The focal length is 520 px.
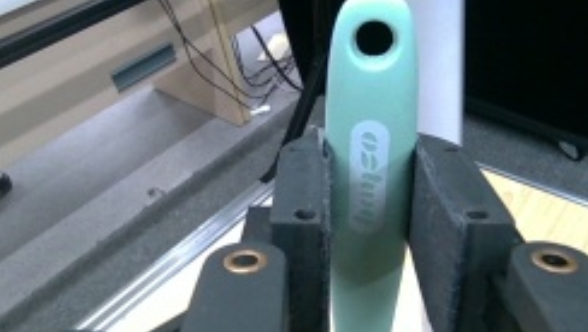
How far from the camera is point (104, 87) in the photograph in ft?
4.945

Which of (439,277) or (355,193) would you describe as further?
(355,193)

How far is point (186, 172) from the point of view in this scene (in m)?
1.774

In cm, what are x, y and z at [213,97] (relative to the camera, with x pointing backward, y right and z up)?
(-194.6, -29.7, 25.7)

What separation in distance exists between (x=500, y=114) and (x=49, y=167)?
5.159 feet

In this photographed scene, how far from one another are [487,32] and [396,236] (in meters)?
1.455

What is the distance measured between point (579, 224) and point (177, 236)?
1.181 metres

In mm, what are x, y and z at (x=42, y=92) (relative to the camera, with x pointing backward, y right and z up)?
(-1383, -659, 194)

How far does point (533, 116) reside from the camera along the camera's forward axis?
150.3cm

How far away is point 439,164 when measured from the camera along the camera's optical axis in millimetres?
93

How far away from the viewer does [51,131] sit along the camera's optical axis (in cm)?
143.9

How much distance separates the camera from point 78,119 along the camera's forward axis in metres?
1.487

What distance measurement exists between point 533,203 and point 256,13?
139.6 cm

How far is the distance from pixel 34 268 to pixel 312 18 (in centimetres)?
110.1

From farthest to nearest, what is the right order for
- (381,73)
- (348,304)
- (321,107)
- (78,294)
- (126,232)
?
(321,107), (126,232), (78,294), (348,304), (381,73)

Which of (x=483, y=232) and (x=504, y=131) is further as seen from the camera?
(x=504, y=131)

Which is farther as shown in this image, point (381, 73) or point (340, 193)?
point (340, 193)

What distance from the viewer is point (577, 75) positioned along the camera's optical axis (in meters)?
1.333

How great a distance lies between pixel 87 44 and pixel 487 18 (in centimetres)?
109.2

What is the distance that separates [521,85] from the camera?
57.55 inches

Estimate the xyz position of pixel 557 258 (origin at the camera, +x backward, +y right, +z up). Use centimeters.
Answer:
(-7.0, 3.6, -1.3)

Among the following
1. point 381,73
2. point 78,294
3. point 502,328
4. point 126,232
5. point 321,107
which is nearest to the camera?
point 502,328

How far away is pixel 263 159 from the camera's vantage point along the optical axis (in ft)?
5.741
